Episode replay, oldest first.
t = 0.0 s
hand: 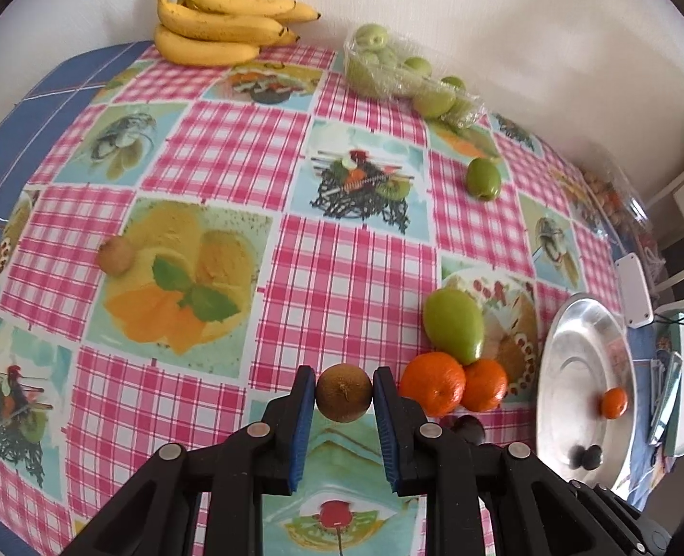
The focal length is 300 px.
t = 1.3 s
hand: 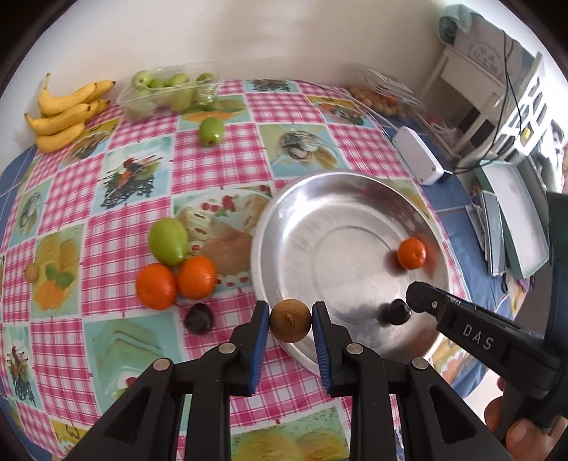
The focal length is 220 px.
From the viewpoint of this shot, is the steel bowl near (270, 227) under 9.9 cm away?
Nope.
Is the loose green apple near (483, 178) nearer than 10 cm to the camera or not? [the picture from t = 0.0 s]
Nope.
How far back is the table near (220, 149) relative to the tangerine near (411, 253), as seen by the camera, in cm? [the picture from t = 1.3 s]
4.0 cm.
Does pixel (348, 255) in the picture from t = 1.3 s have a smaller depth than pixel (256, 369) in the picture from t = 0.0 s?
Nope.
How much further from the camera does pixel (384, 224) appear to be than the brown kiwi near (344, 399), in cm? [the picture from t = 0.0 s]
11.5 cm.
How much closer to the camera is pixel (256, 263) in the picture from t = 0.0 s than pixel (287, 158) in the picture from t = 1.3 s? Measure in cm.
8.6 cm.
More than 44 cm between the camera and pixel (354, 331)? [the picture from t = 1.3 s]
Nope.
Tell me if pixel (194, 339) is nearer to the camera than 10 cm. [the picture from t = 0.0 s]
Nope.
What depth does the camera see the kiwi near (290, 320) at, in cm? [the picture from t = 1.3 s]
11.4 cm.
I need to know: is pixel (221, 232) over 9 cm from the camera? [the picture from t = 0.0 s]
Yep.
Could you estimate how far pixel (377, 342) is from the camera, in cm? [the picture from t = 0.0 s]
18.8 cm.
